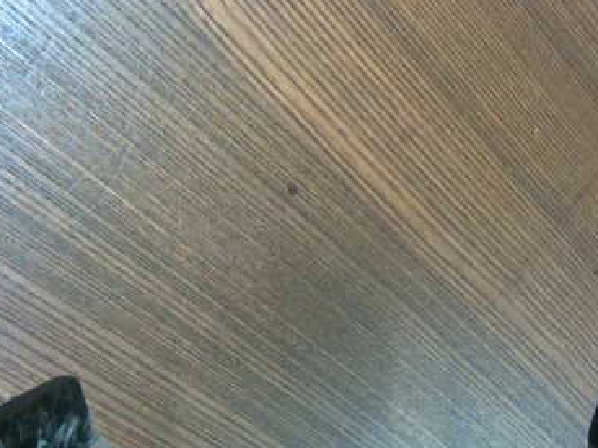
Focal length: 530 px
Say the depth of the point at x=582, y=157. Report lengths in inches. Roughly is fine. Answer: Around 8 in.
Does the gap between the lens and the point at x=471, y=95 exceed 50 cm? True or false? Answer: False.
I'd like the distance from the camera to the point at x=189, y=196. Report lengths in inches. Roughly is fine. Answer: Roughly 7 in.
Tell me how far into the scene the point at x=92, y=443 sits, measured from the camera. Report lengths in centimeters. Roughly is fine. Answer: Approximately 17 cm.
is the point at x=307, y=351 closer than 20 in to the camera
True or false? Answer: True.
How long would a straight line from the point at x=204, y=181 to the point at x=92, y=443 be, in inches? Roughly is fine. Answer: Just about 4 in.
